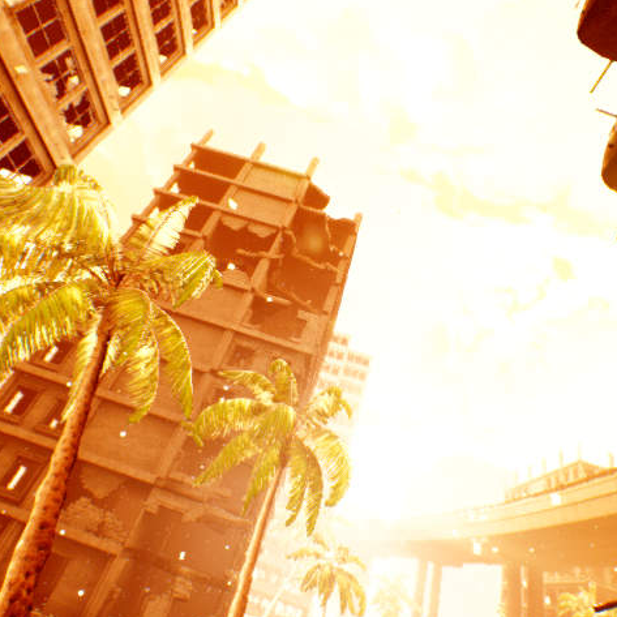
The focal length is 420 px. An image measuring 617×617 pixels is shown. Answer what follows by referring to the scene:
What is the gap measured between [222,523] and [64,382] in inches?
452

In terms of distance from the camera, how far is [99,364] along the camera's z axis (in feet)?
32.9

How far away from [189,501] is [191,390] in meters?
13.3

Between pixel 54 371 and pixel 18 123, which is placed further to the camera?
pixel 54 371

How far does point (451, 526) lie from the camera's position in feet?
200

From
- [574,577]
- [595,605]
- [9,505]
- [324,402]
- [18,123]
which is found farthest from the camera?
[574,577]

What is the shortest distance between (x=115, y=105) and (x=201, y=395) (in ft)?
49.9

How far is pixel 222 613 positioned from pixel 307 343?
48.7 feet

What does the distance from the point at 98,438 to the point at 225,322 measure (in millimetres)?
9096

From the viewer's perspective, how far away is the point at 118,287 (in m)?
11.2

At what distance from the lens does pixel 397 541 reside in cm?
7667

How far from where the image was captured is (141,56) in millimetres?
16258

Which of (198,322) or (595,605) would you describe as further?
(198,322)

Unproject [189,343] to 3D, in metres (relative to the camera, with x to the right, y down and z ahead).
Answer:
(-7.22, 2.08, 26.06)

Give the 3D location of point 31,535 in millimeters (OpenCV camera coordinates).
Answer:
(-4178, 3420, 6711)

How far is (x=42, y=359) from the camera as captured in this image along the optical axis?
24.9 m

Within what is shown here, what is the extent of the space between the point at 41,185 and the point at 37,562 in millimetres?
11582

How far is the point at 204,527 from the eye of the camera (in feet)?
97.4

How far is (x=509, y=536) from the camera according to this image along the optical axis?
50409mm

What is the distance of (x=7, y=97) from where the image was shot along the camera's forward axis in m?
11.6

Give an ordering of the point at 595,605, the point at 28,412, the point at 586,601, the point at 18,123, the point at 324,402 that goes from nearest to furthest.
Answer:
the point at 595,605, the point at 18,123, the point at 324,402, the point at 28,412, the point at 586,601

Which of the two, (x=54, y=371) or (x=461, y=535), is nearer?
(x=54, y=371)

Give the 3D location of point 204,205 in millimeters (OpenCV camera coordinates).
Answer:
(-7927, -7966, 31984)
